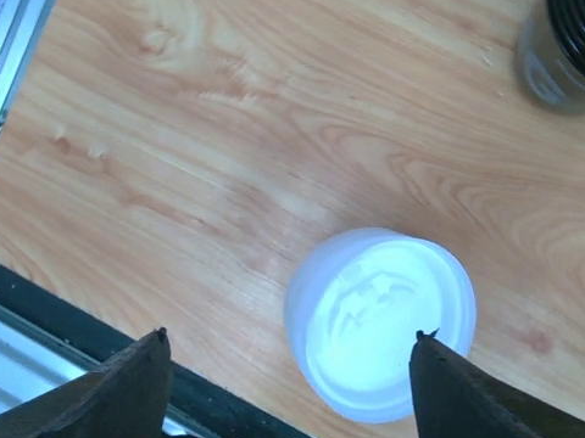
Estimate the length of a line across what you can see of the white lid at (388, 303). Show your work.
True span ≈ 9.0 cm
Edge pixels: (312, 385), (441, 248)
Span in pixels = √((441 − 312)² + (385 − 248)²) = 188 px
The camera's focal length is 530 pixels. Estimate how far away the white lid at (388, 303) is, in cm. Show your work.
Distance from the camera = focal length × true span / span in pixels = 530 × 9.0 / 188 = 25.4 cm
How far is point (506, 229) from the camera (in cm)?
29.5
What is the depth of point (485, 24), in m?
0.286
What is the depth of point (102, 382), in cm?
10.3
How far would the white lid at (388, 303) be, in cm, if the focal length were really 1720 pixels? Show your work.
Distance from the camera = focal length × true span / span in pixels = 1720 × 9.0 / 188 = 82.3 cm
